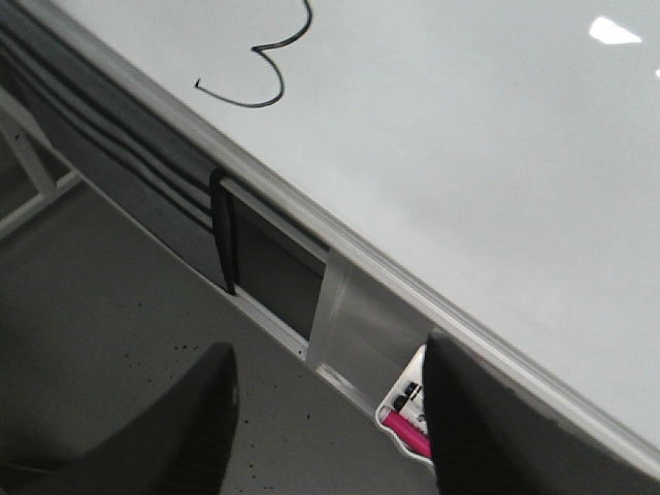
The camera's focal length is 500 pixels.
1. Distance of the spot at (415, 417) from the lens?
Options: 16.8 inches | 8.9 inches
16.8 inches
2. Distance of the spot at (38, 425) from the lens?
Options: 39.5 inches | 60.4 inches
39.5 inches
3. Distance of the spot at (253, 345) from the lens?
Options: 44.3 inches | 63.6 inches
44.3 inches
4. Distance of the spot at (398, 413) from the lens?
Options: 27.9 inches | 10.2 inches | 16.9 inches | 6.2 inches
16.9 inches
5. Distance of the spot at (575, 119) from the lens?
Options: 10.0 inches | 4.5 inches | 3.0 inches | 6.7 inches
10.0 inches
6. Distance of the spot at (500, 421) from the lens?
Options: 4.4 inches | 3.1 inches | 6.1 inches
3.1 inches
